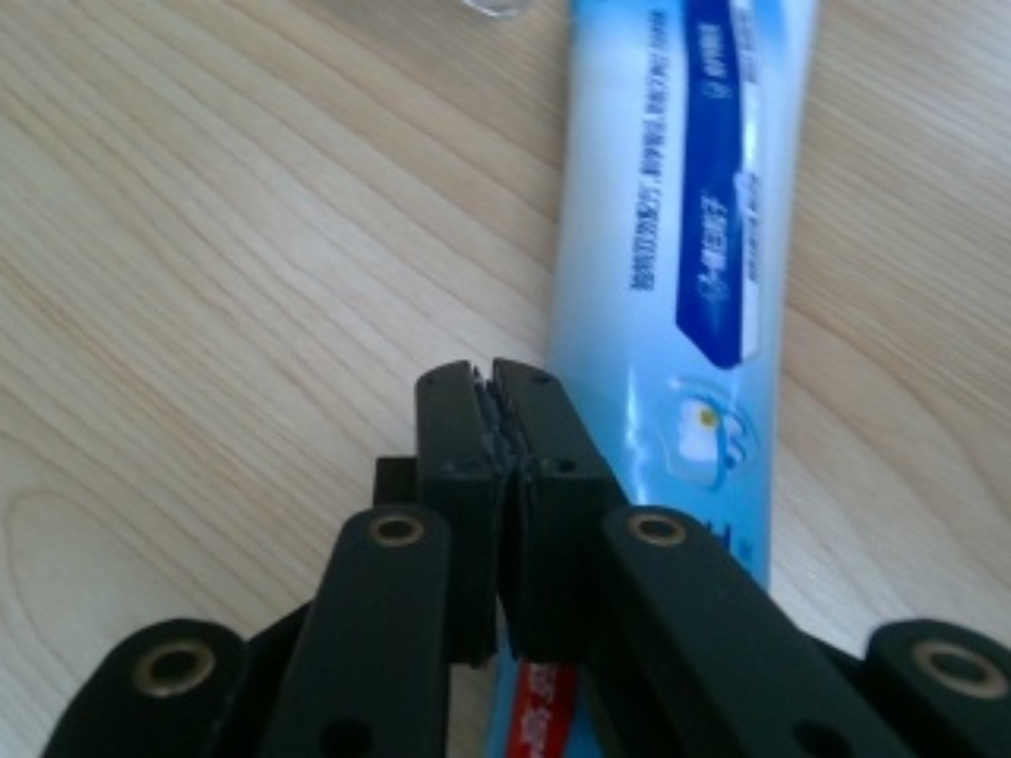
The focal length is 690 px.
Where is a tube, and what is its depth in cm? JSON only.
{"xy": [687, 93], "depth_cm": 13.3}
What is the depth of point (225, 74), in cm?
17.9
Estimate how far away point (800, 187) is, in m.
0.148
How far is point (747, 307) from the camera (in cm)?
12.1
